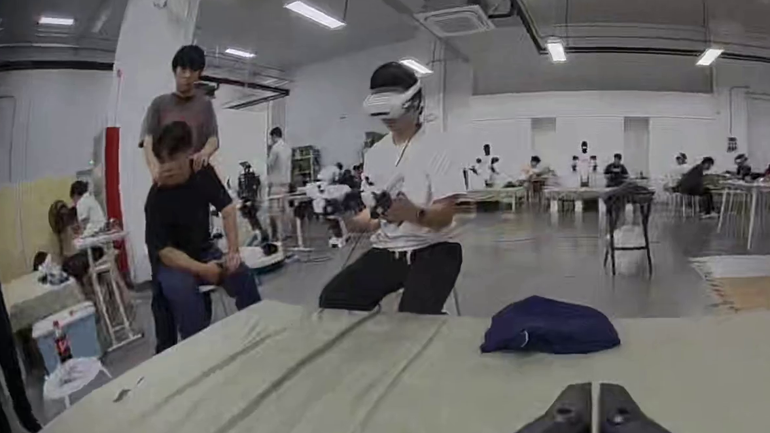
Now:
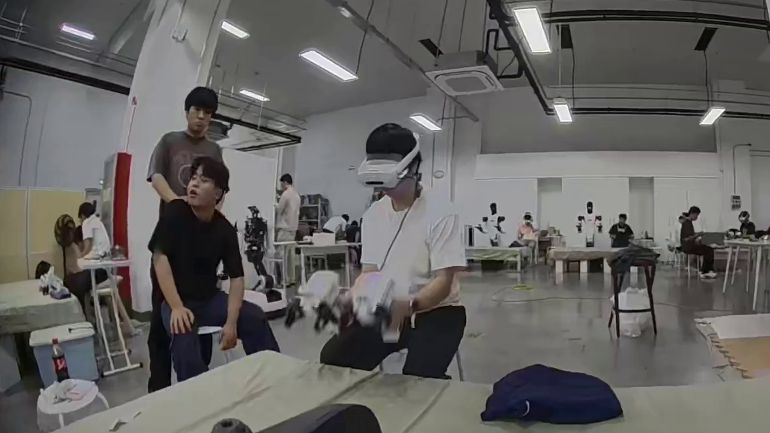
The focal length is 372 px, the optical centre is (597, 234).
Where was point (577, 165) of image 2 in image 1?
[572, 104]
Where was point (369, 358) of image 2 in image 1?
[368, 298]
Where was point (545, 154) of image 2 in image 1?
[538, 93]
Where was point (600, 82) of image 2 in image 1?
[595, 21]
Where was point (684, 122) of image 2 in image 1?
[680, 62]
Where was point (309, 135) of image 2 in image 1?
[297, 87]
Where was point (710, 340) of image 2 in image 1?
[705, 279]
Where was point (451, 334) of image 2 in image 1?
[447, 272]
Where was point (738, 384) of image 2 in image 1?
[734, 318]
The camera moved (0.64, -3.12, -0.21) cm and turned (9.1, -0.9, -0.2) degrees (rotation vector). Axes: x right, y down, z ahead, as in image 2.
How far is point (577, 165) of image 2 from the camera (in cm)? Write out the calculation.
Same point in image 1: (572, 104)
Lens distortion: small
With the camera's turn undone = (572, 104) rotated by (-9.1, 0.9, 0.2) degrees = (579, 167)
Disparity in x = 579 - 577 = 2 px, too small to triangulate
Depth by eye: about 909.6 cm
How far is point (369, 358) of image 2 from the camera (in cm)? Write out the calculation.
Same point in image 1: (368, 298)
Lens distortion: too large to triangulate
Depth by eye: about 112.2 cm
